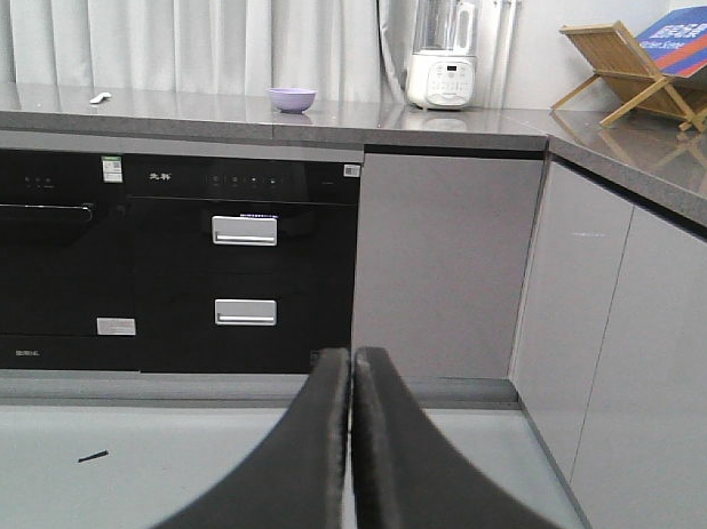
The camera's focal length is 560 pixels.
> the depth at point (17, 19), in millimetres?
Roughly 1823mm.
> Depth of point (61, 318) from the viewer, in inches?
Roughly 60.4in.
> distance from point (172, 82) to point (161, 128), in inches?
Roughly 26.2in.
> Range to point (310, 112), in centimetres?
Roughly 159.3cm.
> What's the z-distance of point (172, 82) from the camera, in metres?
Roughly 1.924m.
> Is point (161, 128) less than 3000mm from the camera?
Yes.
